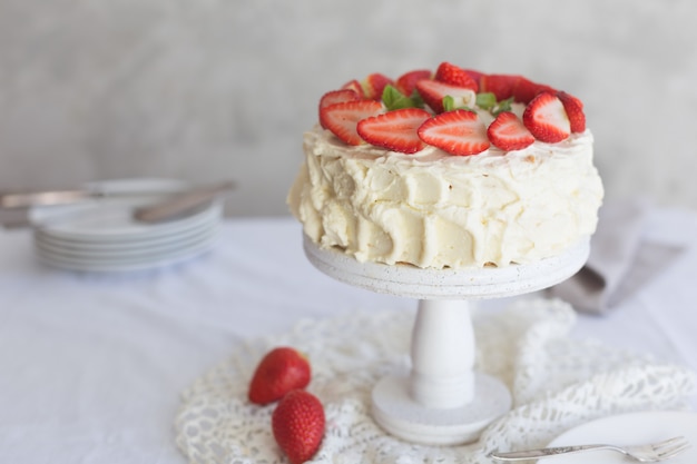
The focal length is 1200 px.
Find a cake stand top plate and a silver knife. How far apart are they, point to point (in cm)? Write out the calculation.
Cake stand top plate: pixel (448, 277), depth ≈ 74.4 cm
Silver knife: pixel (180, 203), depth ≈ 113.4 cm
Difference in the image plane ≈ 22.8 cm
Depth difference = 113.4 − 74.4 = 39.0 cm
Distance = √(difference in the image plane² + depth difference²) = √(22.8² + 39.0²) = 45.2 cm
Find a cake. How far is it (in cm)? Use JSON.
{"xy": [448, 171], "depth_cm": 73.3}
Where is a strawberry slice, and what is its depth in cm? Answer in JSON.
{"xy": [455, 132], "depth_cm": 74.4}
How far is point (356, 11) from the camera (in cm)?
147.7
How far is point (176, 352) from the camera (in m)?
0.950
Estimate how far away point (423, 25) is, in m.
1.486
